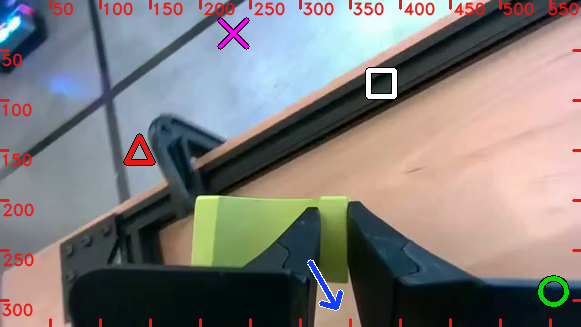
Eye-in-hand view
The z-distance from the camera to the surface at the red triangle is 151.0cm.
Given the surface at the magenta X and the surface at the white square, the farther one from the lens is the surface at the magenta X.
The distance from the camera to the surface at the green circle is 3.4cm.
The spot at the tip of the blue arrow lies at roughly 17.5cm from the camera.
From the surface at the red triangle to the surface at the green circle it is 169.4cm.
